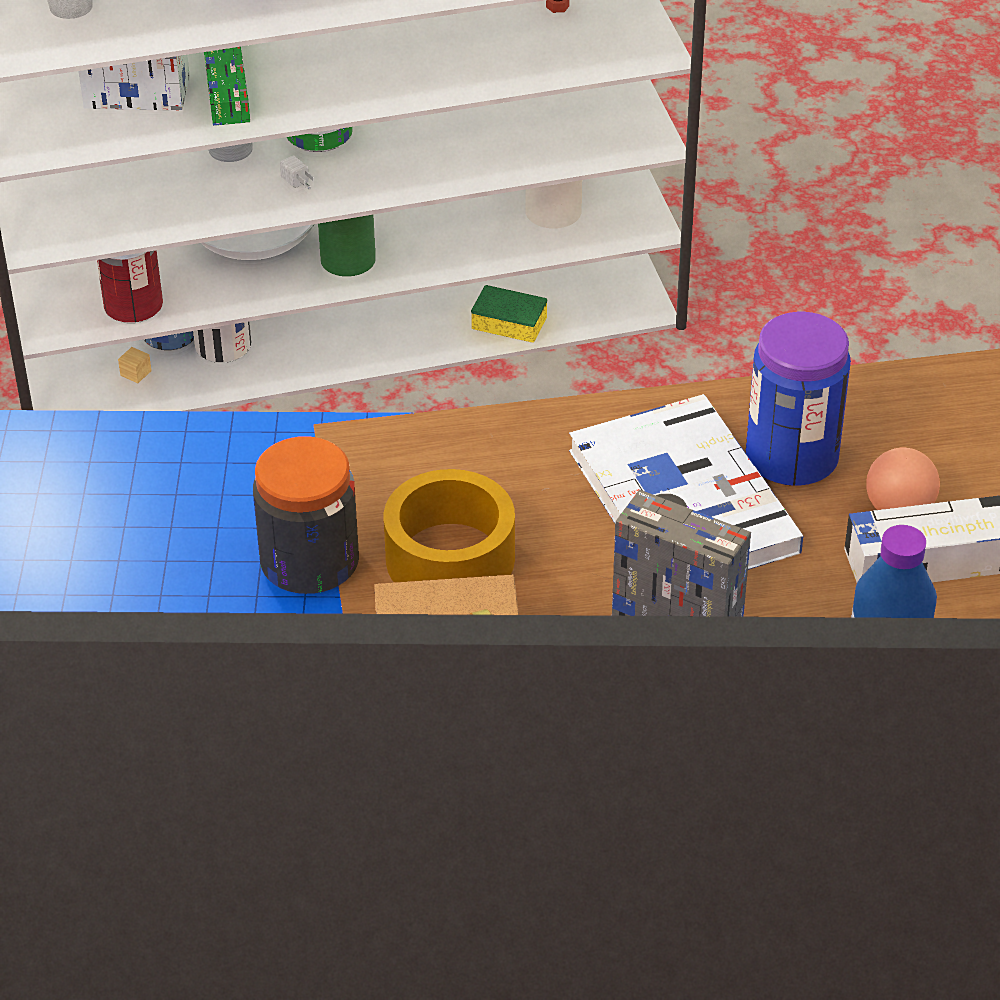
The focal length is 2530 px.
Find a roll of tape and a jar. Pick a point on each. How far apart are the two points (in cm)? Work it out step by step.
Roll of tape: at (449, 507), depth ≈ 197.4 cm
Jar: at (798, 398), depth ≈ 194.3 cm
Gap across the image ≈ 28.1 cm
Depth gap = 197.4 - 194.3 = 3.1 cm
Straight-line distance = √(gap across the image² + depth gap²) = √(28.1² + 3.1²) = 28.3 cm
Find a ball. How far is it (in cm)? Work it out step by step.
Location: (902, 479)
Edge pixels: (866, 481), (937, 473)
Apparent span = √((937 - 866)² + (481 - 473)²) = 71 px
Actual span ≈ 5.4 cm
Depth = focal length × actual span / apparent span = 2530 × 5.4 / 71 = 192.4 cm
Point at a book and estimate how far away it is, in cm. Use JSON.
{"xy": [687, 469], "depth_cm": 200.1}
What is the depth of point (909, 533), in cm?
173.0
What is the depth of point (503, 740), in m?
1.287
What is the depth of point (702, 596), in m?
1.729
